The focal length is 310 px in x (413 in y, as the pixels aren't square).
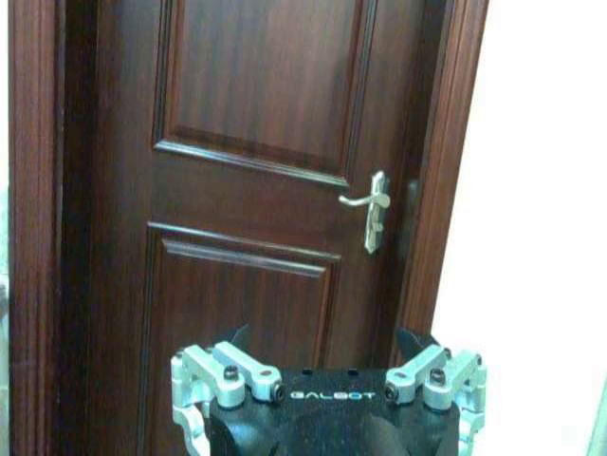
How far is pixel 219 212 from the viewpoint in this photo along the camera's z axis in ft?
2.45

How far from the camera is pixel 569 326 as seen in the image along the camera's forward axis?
2.583 ft

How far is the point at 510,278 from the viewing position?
2.459ft

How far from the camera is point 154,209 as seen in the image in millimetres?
728

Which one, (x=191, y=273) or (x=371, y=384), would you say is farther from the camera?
(x=191, y=273)

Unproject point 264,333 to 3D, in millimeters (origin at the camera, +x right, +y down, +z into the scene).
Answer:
(-115, 199, 801)

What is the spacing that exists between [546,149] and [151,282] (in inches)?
37.77

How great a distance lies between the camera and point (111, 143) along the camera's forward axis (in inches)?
27.39

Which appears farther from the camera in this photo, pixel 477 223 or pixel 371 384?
pixel 477 223

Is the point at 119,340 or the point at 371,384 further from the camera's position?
the point at 119,340

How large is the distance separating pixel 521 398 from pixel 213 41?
99.7 centimetres

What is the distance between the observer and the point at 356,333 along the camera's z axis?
0.83 m

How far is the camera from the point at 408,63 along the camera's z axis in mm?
752

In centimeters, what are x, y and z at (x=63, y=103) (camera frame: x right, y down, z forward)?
(-47.0, -18.2, 59.3)

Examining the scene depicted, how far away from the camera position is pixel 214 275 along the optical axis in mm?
766

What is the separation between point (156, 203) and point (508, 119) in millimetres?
817

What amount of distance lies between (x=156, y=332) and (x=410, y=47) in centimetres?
80.8
